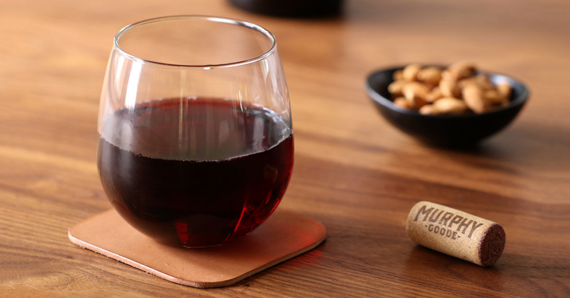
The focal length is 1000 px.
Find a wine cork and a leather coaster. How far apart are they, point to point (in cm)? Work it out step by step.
Wine cork: pixel (456, 233), depth: about 47.7 cm
Leather coaster: pixel (207, 259), depth: about 47.0 cm
Gap across the image: about 11.9 cm
Depth gap = 47.7 - 47.0 = 0.7 cm
Total distance = sqrt(gap across the image^2 + depth gap^2) = sqrt(11.9^2 + 0.7^2) = 11.9 cm
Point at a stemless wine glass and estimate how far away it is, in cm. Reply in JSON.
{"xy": [194, 128], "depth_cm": 44.3}
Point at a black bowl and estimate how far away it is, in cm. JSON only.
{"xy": [445, 122], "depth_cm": 57.7}
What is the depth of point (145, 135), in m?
0.447
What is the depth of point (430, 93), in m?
0.612
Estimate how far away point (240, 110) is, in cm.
44.9
